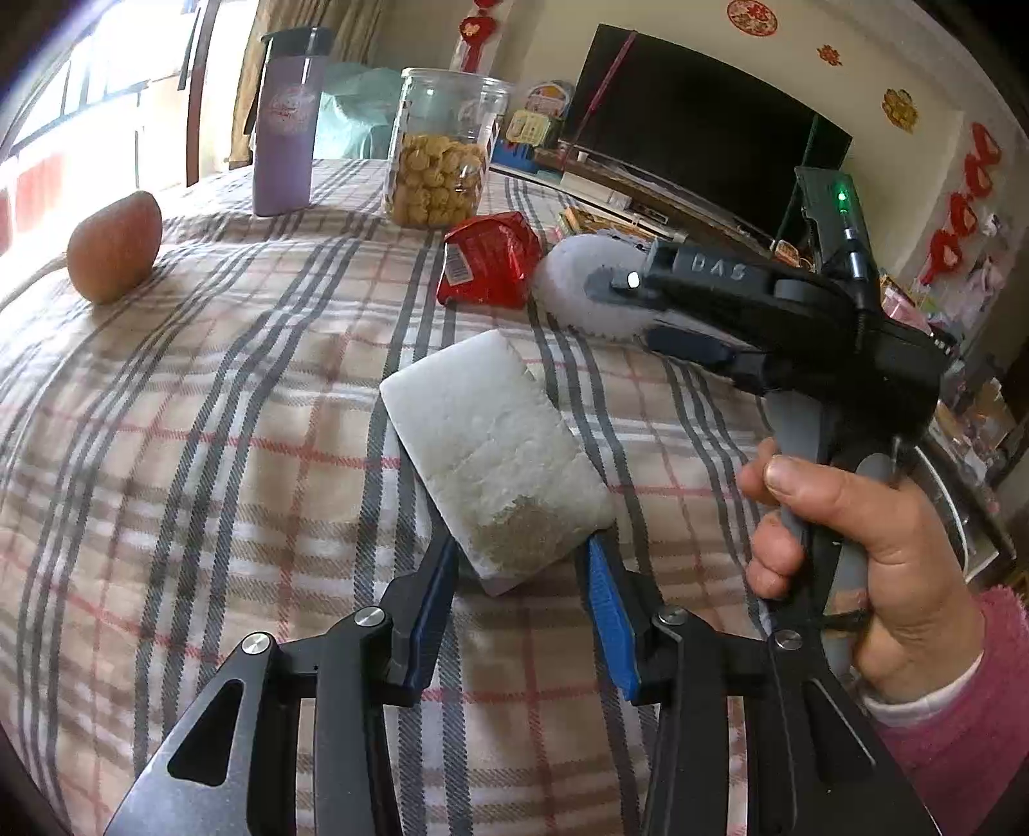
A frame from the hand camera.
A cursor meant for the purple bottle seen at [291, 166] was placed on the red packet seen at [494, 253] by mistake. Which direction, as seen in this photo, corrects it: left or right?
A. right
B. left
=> B
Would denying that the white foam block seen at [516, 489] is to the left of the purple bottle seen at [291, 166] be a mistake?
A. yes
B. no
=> B
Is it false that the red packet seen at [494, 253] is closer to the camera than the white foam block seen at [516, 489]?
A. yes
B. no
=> A
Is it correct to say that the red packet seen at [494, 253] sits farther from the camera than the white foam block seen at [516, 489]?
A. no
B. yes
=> B
